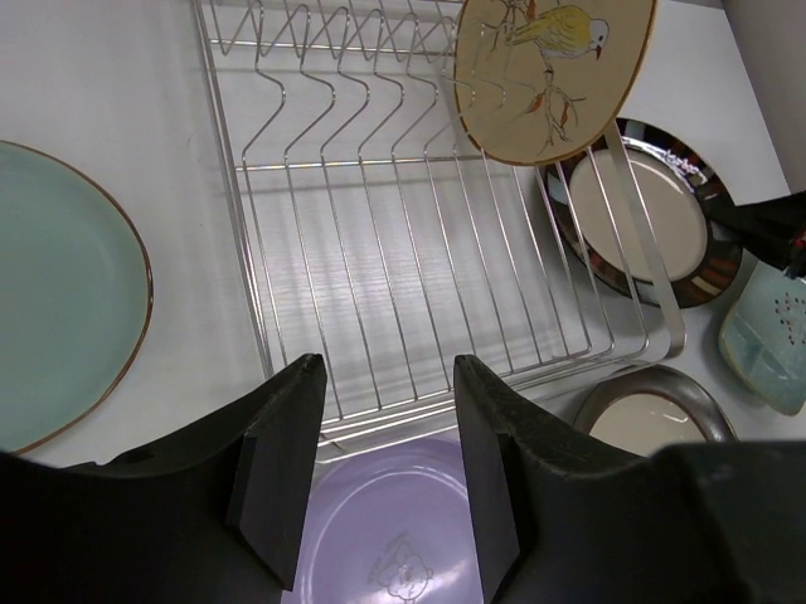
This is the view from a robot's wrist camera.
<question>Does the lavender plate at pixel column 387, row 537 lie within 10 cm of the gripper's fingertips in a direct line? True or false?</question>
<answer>false</answer>
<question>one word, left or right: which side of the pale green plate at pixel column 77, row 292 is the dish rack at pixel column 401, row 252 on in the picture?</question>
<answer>right</answer>
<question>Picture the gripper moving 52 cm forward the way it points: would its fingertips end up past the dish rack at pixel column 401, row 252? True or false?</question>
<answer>true</answer>
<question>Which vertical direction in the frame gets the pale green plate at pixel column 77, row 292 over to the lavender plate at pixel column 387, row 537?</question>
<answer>down</answer>
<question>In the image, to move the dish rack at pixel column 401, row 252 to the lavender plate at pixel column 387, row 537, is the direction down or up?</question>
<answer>down</answer>
